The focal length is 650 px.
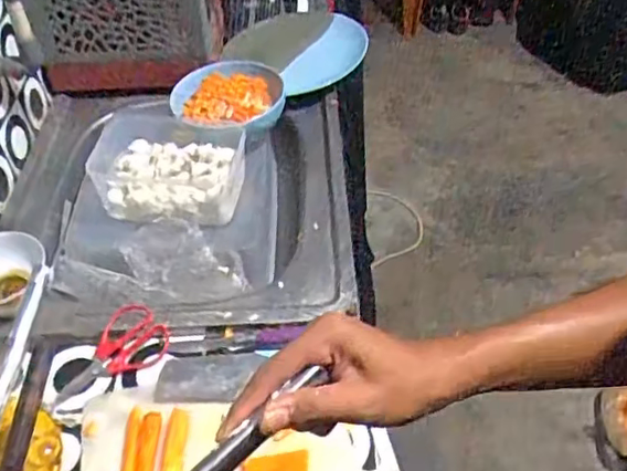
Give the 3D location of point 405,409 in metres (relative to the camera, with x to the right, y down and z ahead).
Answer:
(0.055, 0.103, 0.386)

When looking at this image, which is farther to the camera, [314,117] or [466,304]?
[466,304]

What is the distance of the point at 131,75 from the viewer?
1.18 m

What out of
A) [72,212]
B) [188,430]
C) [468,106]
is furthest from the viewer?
[468,106]

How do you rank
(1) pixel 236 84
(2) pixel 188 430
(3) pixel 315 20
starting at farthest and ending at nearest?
(3) pixel 315 20 > (1) pixel 236 84 > (2) pixel 188 430

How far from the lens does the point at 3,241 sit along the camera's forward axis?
878 mm

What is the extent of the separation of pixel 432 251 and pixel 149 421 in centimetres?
151.0

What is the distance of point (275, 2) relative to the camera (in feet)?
4.31

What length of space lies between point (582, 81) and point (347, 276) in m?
2.20

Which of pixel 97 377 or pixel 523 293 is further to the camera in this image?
pixel 523 293

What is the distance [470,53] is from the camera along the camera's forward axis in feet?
8.90

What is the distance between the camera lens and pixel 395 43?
2538mm

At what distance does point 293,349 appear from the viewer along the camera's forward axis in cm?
37.9

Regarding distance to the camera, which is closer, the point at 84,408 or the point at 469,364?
the point at 469,364

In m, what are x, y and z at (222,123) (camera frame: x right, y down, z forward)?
(-0.138, -0.170, 0.989)

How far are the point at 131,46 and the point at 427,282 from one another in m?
1.28

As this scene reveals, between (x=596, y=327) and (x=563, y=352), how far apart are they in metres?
0.03

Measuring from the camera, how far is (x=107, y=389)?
2.506 feet

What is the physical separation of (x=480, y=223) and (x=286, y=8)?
120.9 centimetres

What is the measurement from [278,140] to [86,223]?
320mm

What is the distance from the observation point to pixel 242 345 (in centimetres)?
79.9

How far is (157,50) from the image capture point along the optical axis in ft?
3.79

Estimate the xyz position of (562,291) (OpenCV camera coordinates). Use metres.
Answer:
(0.780, 0.175, 2.042)
